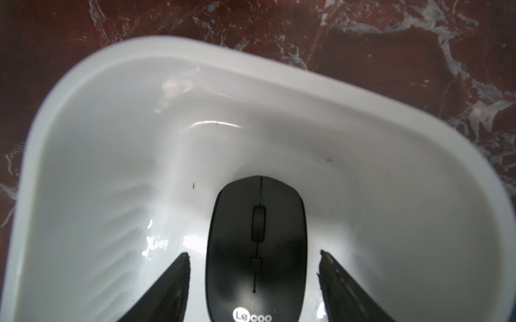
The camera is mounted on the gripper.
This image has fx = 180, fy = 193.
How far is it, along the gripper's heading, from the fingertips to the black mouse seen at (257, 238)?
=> Roughly 8 mm.
